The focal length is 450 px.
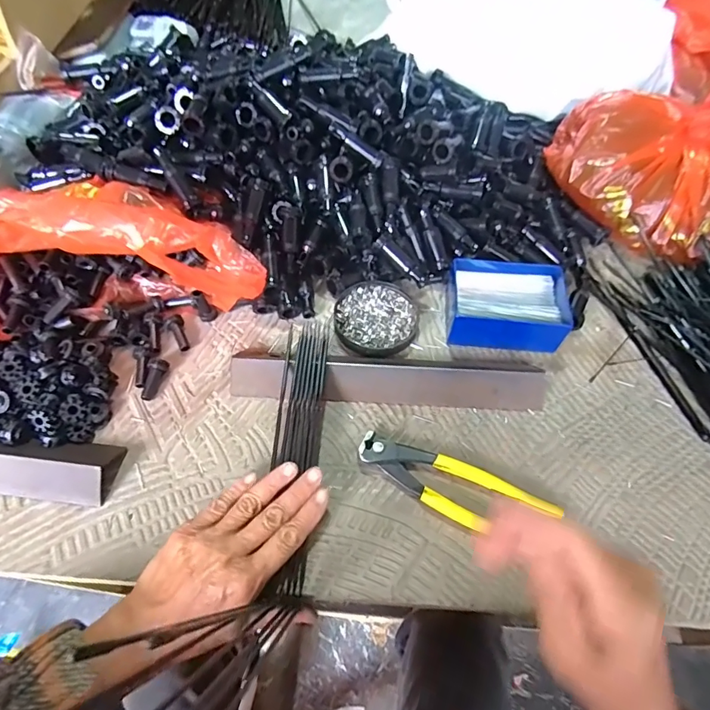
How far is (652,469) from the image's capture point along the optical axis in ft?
1.285

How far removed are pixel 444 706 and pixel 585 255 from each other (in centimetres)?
51.1

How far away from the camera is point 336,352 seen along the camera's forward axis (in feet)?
1.484

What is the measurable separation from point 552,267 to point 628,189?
13.8 centimetres

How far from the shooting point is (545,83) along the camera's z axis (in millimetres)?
636

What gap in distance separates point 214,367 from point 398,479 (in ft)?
0.664

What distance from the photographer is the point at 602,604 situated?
0.692 feet

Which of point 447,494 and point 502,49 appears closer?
point 447,494

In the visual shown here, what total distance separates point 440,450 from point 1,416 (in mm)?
376

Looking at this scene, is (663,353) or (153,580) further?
(663,353)

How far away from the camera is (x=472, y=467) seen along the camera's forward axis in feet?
1.228

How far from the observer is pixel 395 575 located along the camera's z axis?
33.8 centimetres

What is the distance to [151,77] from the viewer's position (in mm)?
541

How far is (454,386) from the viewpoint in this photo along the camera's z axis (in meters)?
0.404

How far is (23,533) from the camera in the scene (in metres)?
0.350

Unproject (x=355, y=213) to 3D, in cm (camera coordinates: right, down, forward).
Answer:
(0.0, -14.9, 47.9)

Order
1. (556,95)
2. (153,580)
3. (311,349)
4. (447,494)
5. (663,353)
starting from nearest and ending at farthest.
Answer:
(153,580), (447,494), (311,349), (663,353), (556,95)

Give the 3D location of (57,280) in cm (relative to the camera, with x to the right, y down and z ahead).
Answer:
(-28.4, -7.1, 43.3)

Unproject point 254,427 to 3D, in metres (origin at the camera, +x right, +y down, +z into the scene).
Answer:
(-0.089, 0.064, 0.401)

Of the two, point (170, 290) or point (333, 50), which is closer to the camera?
point (170, 290)

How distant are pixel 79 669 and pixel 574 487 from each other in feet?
1.218

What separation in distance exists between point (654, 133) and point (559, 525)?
490mm

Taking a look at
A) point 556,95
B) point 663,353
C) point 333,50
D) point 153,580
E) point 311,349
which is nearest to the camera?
point 153,580
